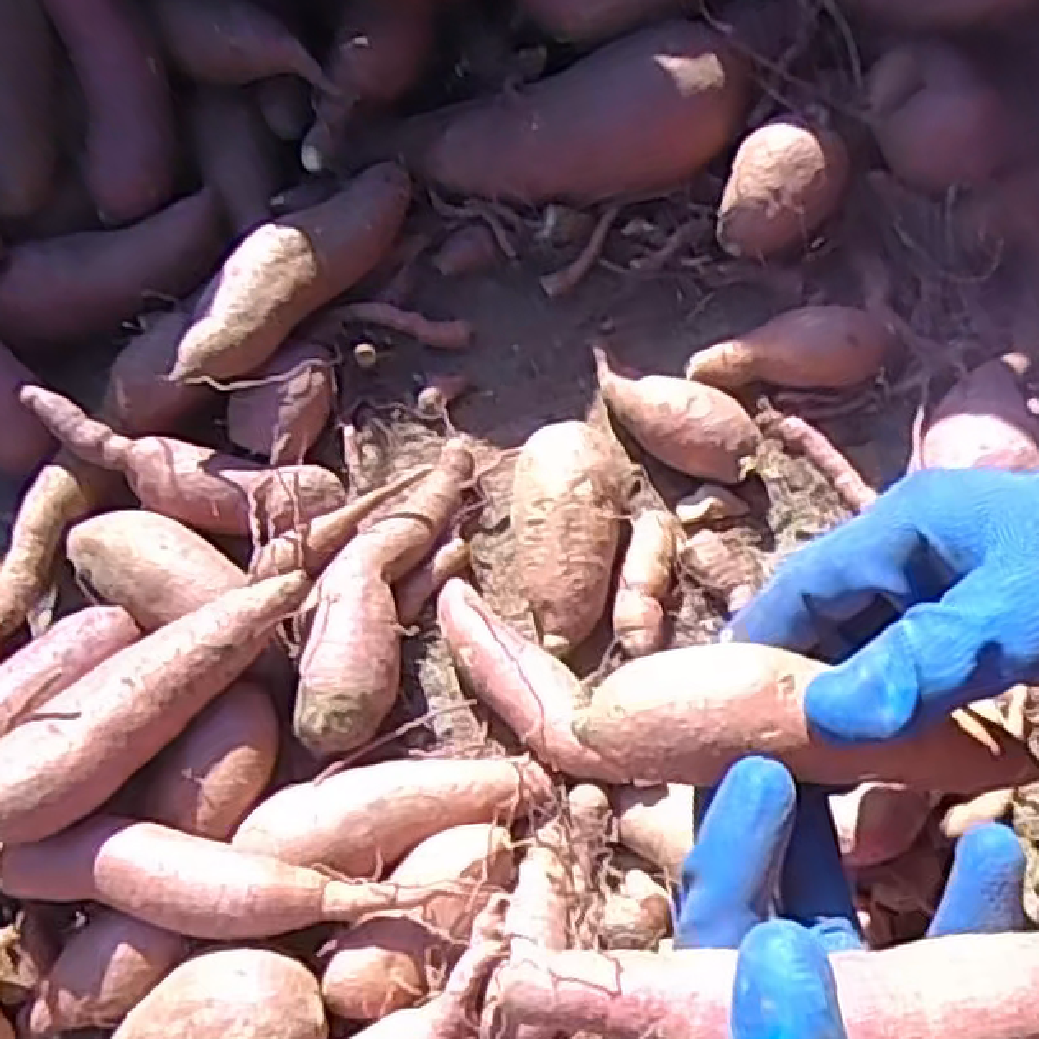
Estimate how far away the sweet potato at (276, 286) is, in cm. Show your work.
Edges: (169, 378), (406, 169)
Actual span ≈ 14.2 cm
Span in the image = sqrt((406 - 169)^2 + (378 - 169)^2) = 316 px
Focal length ≈ 1090 px
Distance = focal length * actual span / span in the image = 1090 * 14.2 / 316 = 49.0 cm
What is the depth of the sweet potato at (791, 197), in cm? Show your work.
Edges: (776, 120), (775, 255)
Actual span ≈ 6.4 cm
Span in the image = sqrt((776 - 775)^2 + (255 - 120)^2) = 135 px
Distance = focal length * actual span / span in the image = 1090 * 6.4 / 135 = 51.7 cm
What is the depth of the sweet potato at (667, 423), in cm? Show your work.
Edges: (598, 382), (761, 440)
Actual span ≈ 7.7 cm
Span in the image = sqrt((761 - 598)^2 + (440 - 382)^2) = 173 px
Distance = focal length * actual span / span in the image = 1090 * 7.7 / 173 = 48.5 cm
